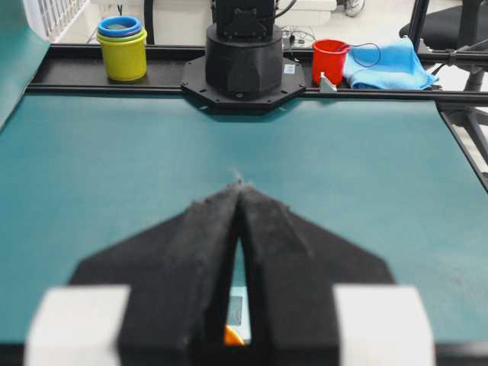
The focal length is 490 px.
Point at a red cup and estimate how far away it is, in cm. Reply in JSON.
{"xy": [329, 60], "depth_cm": 86.9}
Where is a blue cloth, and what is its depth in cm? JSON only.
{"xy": [381, 64], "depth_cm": 93.2}
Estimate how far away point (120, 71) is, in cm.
88.4
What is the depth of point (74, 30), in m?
1.233
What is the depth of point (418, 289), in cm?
47.1
